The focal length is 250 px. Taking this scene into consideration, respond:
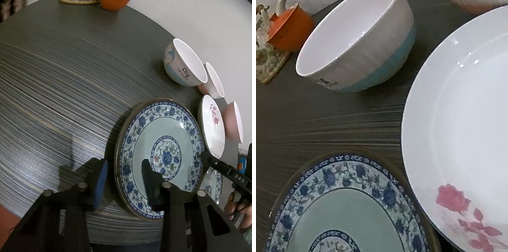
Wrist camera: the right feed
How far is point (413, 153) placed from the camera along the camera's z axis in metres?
0.14

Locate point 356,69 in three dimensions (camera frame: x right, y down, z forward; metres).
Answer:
(-0.020, -0.044, 0.195)

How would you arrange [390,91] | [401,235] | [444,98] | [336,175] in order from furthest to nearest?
1. [390,91]
2. [336,175]
3. [444,98]
4. [401,235]

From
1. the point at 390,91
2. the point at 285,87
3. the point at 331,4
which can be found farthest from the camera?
the point at 331,4

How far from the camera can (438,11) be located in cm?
25.3

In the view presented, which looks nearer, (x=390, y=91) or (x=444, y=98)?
(x=444, y=98)

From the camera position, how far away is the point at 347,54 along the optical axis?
18.1 centimetres

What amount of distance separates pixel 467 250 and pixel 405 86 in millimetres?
154

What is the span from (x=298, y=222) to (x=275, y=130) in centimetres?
18.7

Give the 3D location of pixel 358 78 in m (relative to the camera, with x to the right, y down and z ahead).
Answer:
(-0.019, -0.039, 0.205)

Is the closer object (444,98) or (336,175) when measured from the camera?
(444,98)

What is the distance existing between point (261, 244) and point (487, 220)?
0.883 ft

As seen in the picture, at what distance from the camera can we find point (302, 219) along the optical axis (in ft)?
0.69

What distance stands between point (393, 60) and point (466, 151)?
0.328 feet

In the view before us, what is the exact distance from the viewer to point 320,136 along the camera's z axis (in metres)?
0.27

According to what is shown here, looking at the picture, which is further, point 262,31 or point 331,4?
point 331,4

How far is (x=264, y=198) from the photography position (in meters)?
0.30

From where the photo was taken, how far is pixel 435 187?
0.13 metres

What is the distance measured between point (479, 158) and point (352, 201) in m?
0.10

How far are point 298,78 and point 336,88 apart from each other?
0.679 ft

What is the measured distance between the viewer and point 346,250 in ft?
0.55

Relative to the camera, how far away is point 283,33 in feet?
1.32

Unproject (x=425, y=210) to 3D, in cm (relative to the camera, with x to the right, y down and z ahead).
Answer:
(2.0, 4.0, 11.6)
